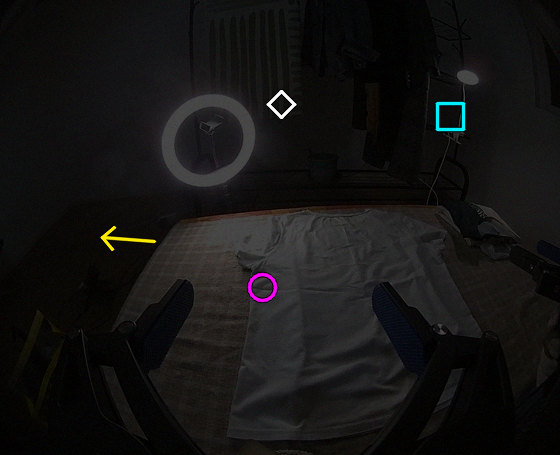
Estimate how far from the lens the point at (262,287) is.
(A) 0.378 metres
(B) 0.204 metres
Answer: A
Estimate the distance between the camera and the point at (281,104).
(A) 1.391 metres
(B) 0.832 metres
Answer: B
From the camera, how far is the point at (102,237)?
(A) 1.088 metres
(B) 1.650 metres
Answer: A
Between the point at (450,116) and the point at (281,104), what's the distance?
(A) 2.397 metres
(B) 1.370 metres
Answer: B
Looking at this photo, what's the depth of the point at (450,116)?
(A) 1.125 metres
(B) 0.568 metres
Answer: A
